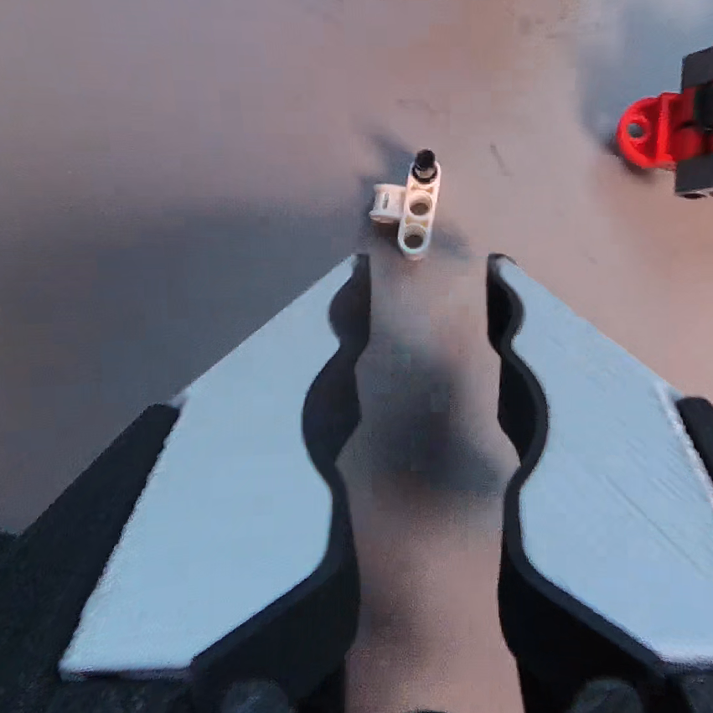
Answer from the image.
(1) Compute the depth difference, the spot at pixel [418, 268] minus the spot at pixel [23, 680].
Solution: 96 millimetres
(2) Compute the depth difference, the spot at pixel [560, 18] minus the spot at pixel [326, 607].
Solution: 88 millimetres
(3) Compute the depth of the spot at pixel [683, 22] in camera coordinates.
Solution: 157 millimetres
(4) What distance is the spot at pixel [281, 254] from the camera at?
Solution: 167 millimetres
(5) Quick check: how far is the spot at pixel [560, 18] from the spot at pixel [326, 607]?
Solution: 152 millimetres
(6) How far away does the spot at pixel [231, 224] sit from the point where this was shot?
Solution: 168 millimetres
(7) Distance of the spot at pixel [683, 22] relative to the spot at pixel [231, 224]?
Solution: 123 millimetres
